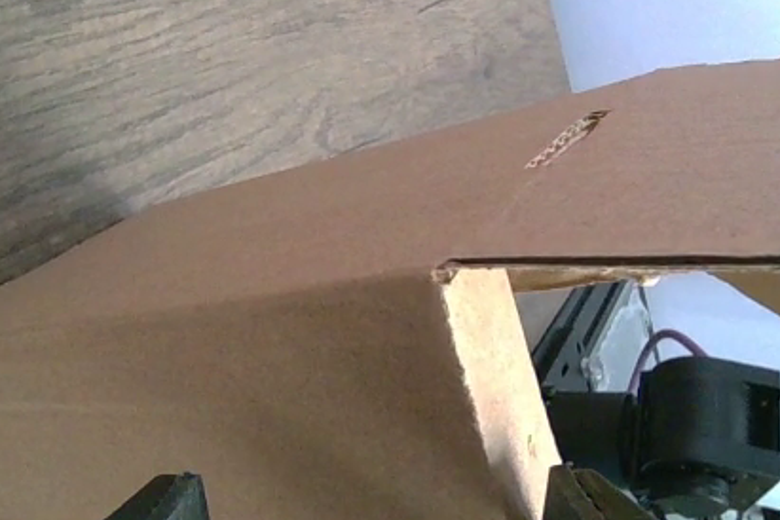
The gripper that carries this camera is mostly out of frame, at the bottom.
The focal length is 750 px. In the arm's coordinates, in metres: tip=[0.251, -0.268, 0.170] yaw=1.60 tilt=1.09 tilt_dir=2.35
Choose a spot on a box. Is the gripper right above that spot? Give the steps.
Box: at (298, 336)
Where the gripper would land: (376, 514)
Error right in the image: about -0.005 m
Error up in the image: about 0.022 m
Image right, in the arm's axes = (cos(yaw), sin(yaw)) = (cos(1.60), sin(1.60)) = (-0.029, 1.000)
Image up, in the arm's axes = (-sin(yaw), cos(yaw)) = (-1.000, -0.029)
Move = error right * image right + error up * image up = -0.005 * (-0.029, 1.000) + 0.022 * (-1.000, -0.029) = (-0.022, -0.006) m
Target = tip + move = (0.251, -0.268) + (-0.022, -0.006) = (0.229, -0.274) m
Length of the move = sqrt((-0.022)^2 + (-0.006)^2) = 0.023 m
Lined up (within 0.02 m)? 0.023 >= 0.02, so no
